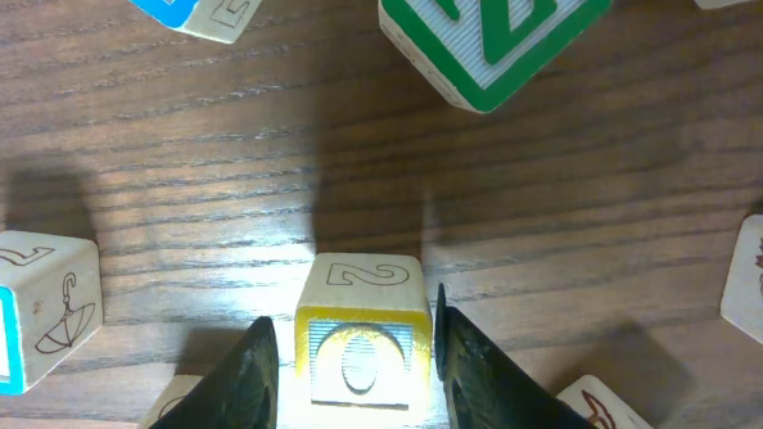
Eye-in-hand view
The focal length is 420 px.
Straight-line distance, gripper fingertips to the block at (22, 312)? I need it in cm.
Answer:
7.7
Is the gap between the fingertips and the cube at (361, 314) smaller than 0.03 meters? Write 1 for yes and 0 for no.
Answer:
1
